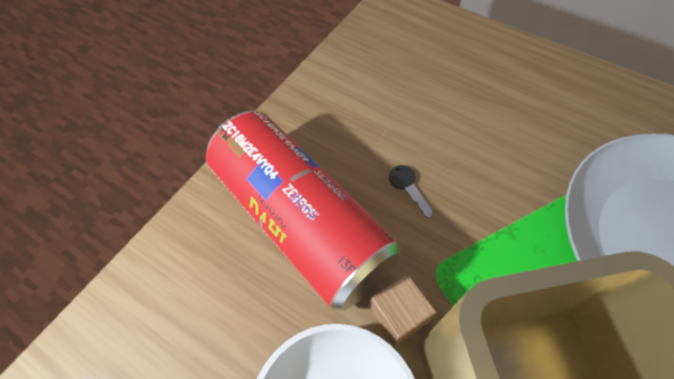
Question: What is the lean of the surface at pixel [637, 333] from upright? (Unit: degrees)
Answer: 0

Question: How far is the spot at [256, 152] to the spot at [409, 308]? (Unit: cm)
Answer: 13

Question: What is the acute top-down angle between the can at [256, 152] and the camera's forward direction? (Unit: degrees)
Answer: 40

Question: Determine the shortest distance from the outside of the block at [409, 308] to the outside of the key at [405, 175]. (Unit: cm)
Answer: 5

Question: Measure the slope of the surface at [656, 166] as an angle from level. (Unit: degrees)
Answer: 21

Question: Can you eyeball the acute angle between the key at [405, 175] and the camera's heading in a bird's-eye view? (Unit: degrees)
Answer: 16

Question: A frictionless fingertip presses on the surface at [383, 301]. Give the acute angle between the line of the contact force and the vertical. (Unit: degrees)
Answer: 1

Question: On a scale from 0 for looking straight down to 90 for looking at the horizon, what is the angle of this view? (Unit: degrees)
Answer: 30

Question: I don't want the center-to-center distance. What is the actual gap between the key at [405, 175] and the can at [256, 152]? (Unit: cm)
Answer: 4

